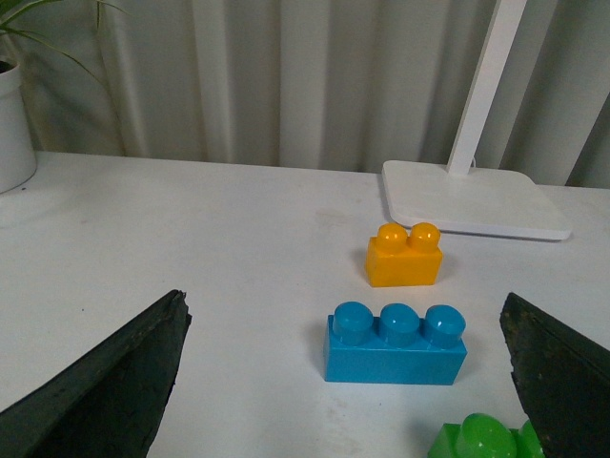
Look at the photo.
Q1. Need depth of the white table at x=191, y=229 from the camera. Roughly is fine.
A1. about 44 cm

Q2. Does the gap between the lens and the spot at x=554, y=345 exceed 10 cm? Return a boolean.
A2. false

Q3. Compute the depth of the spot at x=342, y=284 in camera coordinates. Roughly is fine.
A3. about 37 cm

